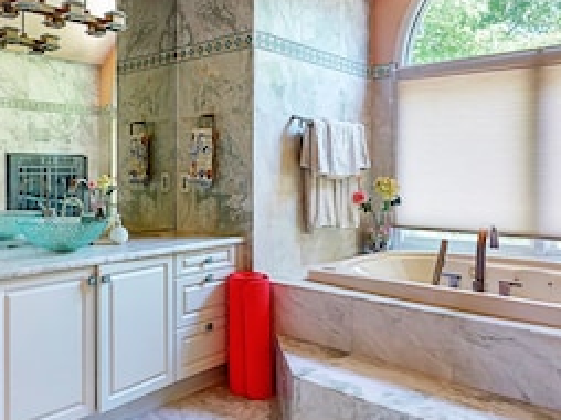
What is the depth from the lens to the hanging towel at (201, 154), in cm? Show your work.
Edge pixels: (205, 127), (199, 187)
Physical span across the view ~ 35.3 cm
Span in pixels = sqrt((205 - 199)**2 + (187 - 127)**2) = 60 px
Focal length ~ 540 px
Depth = focal length * physical span / span in pixels = 540 * 35.3 / 60 = 317.7 cm
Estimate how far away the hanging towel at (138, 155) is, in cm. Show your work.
Edge pixels: (139, 132), (139, 184)
Physical span across the view ~ 32.5 cm
Span in pixels = 184 - 132 = 52 px
Depth = focal length * physical span / span in pixels = 540 * 32.5 / 52 = 337.5 cm
